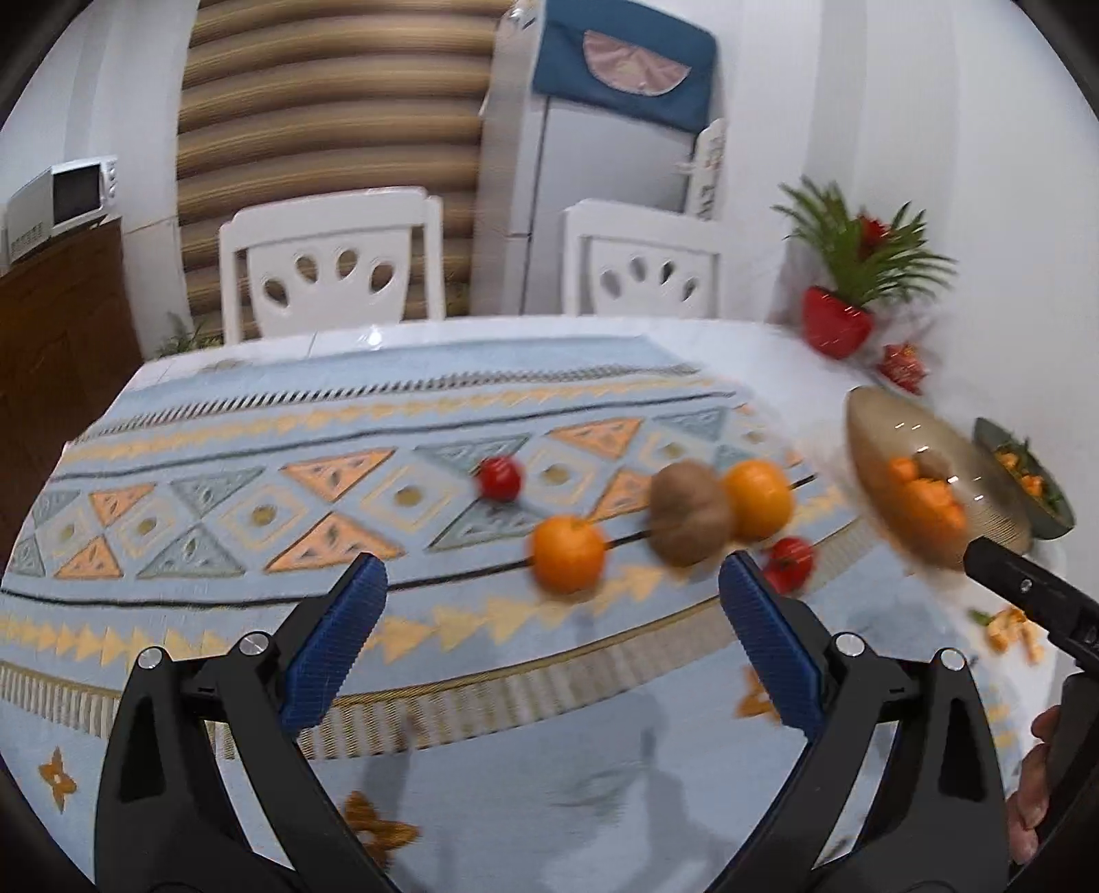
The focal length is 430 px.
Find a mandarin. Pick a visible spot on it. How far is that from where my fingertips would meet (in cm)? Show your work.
Where the fingertips would meet: at (548, 551), depth ~ 13.1 cm
Mandarin: at (569, 554), depth ~ 20.5 cm
Forward = object depth - fingertip depth = 20.5 - 13.1 = 7.4 cm
Right of the fingertips ~ 1.0 cm
Down from the fingertips ~ 2.1 cm
Distance = sqrt(forward**2 + right**2 + down**2) = sqrt(7.4**2 + 1.0**2 + 2.1**2) = 7.8 cm
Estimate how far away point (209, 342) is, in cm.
136.0
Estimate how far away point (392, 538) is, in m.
0.232
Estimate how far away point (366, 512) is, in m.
0.242
